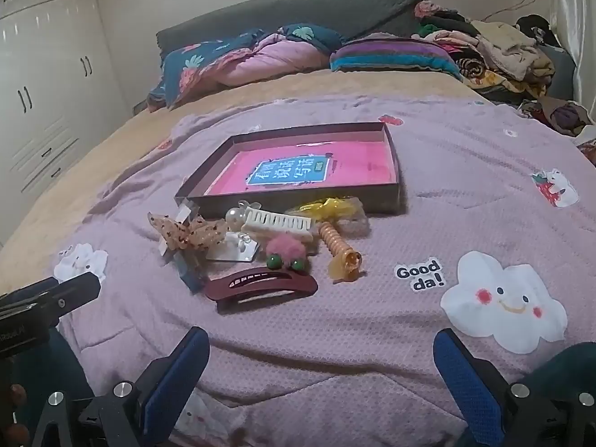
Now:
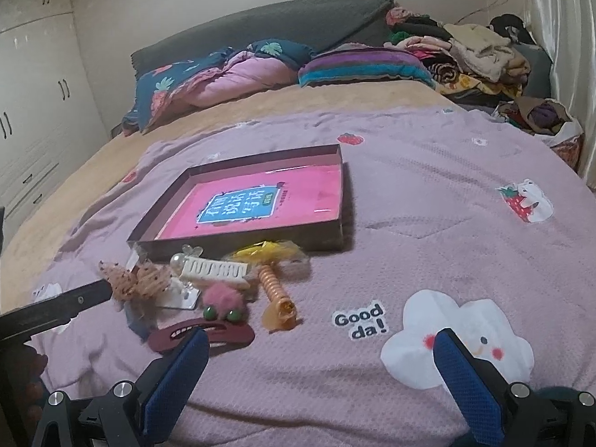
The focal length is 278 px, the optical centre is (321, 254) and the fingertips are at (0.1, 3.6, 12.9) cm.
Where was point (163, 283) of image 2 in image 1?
[220, 234]
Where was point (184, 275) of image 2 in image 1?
[248, 225]
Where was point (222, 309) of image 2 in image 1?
[288, 258]
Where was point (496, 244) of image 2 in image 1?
[533, 220]
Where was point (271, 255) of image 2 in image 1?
[334, 212]
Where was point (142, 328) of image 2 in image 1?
[193, 280]
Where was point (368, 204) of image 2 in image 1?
[416, 177]
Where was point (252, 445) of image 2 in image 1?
[314, 396]
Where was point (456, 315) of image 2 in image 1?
[501, 276]
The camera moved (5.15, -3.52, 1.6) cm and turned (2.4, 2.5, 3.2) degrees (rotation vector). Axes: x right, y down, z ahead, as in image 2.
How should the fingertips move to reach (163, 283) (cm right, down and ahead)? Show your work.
In image 1: (220, 234)
Lens distortion: too large to triangulate
Depth ≈ 27.8 cm
Right of the camera ≈ -18.1 cm
Down from the camera ≈ 3.3 cm
Offset = (right, down, depth) − fingertips = (-18.1, 3.3, 27.8) − (0.1, 3.6, 12.9) = (-18.2, -0.3, 14.9) cm
Is that point where the fingertips would close? no
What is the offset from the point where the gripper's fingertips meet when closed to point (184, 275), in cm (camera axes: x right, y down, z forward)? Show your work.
In image 1: (248, 225)
Lens distortion: too large to triangulate
Depth ≈ 26.1 cm
Right of the camera ≈ -14.1 cm
Down from the camera ≈ 2.2 cm
Offset = (right, down, depth) − fingertips = (-14.1, 2.2, 26.1) − (0.1, 3.6, 12.9) = (-14.2, -1.4, 13.2) cm
Is that point where the fingertips would close? no
